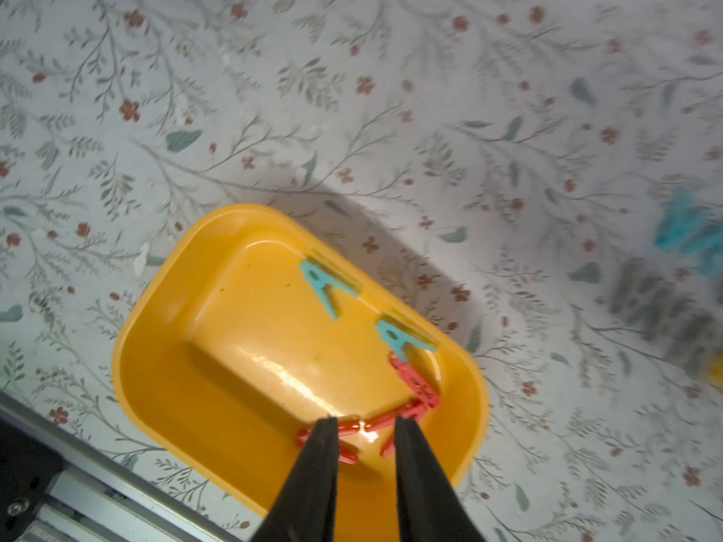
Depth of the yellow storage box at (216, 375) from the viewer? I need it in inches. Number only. 10.6
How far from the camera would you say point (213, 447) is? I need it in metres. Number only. 0.225
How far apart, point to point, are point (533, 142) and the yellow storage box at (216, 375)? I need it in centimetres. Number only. 35.9
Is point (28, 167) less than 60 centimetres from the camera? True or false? true
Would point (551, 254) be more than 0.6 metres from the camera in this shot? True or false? false
